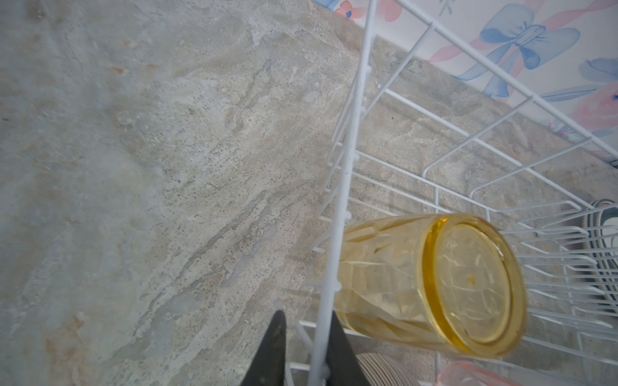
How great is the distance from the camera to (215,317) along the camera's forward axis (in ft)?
0.528

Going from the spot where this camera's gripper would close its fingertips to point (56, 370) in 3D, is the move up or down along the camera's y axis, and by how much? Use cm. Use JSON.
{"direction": "down", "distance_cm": 4.5}

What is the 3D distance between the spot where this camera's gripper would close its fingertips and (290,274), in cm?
9.5

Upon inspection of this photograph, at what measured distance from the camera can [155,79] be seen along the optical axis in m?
0.192

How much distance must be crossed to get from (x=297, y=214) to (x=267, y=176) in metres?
0.043

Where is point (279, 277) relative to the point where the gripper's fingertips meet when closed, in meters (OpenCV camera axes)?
(-0.020, 0.012, 0.090)

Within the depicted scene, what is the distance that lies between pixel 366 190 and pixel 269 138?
0.383 feet

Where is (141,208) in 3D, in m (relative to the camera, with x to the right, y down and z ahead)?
(-0.122, 0.008, 0.163)

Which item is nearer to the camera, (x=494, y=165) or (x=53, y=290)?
(x=53, y=290)

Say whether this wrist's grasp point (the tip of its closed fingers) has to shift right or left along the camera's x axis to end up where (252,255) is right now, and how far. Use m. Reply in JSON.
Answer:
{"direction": "left", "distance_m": 0.042}

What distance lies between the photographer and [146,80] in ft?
0.620

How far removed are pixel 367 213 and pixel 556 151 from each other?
1.540 feet

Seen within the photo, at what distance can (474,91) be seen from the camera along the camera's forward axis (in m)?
0.373

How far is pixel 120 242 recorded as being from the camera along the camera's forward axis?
0.154m

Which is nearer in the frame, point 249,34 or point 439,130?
point 249,34

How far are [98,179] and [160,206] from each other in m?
0.045

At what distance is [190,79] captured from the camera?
0.666 ft

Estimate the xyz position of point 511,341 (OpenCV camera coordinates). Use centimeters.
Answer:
(8.0, 5.1, 8.3)

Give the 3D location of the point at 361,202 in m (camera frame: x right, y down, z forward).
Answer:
(0.061, 0.005, 0.231)

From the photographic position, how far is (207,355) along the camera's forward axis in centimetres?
15.4

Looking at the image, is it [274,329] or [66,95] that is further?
[66,95]

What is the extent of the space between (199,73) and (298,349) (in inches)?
9.76

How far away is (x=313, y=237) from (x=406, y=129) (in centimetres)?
19.3

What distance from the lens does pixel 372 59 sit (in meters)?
0.301

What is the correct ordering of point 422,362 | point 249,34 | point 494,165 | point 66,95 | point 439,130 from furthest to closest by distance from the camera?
1. point 494,165
2. point 439,130
3. point 249,34
4. point 422,362
5. point 66,95

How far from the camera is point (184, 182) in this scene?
0.584ft

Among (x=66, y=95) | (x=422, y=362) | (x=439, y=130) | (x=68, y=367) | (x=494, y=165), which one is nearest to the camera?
(x=68, y=367)
